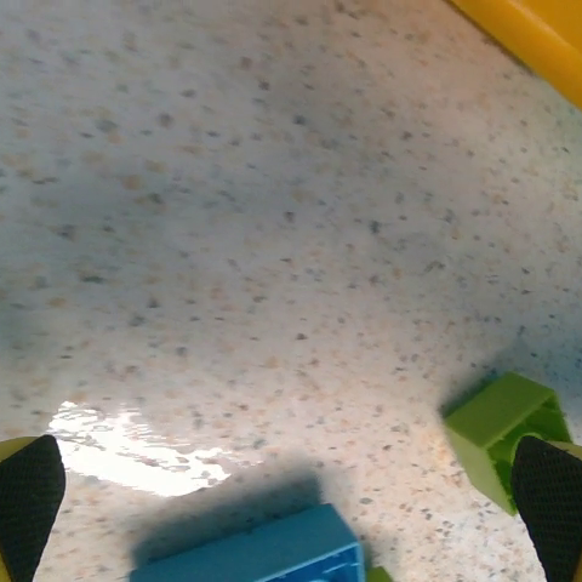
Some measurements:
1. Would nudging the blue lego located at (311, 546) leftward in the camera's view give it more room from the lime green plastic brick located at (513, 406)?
yes
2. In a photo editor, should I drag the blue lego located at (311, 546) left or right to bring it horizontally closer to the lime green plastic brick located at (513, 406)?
right
